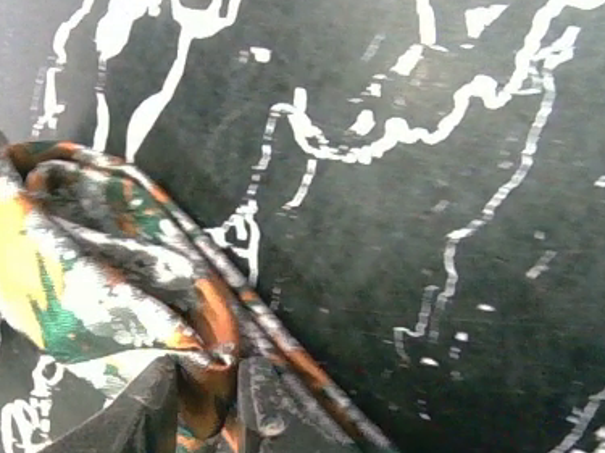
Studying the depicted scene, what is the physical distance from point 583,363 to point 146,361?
0.279ft

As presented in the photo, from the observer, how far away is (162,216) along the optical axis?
0.574 feet

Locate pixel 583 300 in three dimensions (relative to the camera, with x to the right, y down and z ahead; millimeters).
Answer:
(45, 12, 117)

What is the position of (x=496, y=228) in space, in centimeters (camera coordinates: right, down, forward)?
(3.4, 0.1, 12.6)

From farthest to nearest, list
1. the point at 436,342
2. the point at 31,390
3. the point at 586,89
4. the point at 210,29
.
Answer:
1. the point at 31,390
2. the point at 210,29
3. the point at 436,342
4. the point at 586,89

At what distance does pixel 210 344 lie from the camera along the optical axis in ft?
0.492

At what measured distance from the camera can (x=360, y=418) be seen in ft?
0.485

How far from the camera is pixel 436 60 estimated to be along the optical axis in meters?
0.131

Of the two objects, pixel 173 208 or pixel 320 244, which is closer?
pixel 320 244

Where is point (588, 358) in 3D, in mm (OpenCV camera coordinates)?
(47, 22, 117)

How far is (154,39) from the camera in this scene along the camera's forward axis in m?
0.184

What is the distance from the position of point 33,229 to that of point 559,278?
10.7cm

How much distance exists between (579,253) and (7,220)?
119 millimetres

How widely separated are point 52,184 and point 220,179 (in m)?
0.040

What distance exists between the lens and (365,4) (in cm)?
14.0

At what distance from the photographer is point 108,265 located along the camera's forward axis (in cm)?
15.1

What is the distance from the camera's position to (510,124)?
12.3 cm

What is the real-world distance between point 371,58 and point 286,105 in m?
0.024

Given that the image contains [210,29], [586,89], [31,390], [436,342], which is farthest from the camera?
[31,390]

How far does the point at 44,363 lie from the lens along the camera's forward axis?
0.246 metres

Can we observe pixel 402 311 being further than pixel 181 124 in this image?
No

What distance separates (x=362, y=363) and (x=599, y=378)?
4.8 centimetres

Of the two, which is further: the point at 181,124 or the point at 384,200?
the point at 181,124
